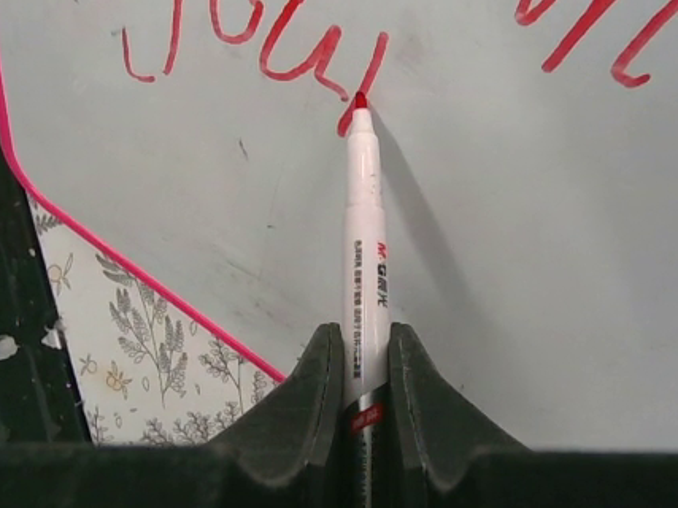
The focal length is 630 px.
Tell me how far into the scene the white marker seen at [364, 251] sits, measured from the camera. In cm, please. Tell me briefly. Answer: 13.6 cm from the camera.
From the camera, how far is the spot at [138, 38]? In cm, please. Tell me briefly. Answer: 19.1 cm, roughly.
When you look at this photo, can you tell me which of the two, the spot at [186, 377] or the spot at [327, 294], is positioned farther away from the camera that took it? Answer in a sentence. Answer: The spot at [186, 377] lies farther out.
Which is closer: the spot at [215, 213], the spot at [572, 377]? Tell me briefly. Answer: The spot at [572, 377].
